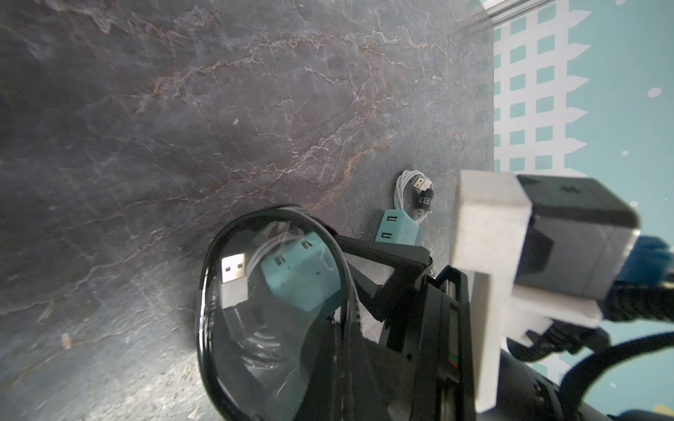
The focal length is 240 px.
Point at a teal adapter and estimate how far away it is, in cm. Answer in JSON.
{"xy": [398, 228], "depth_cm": 23.1}
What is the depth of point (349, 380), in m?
0.07
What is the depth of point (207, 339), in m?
0.13
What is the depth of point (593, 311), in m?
0.07
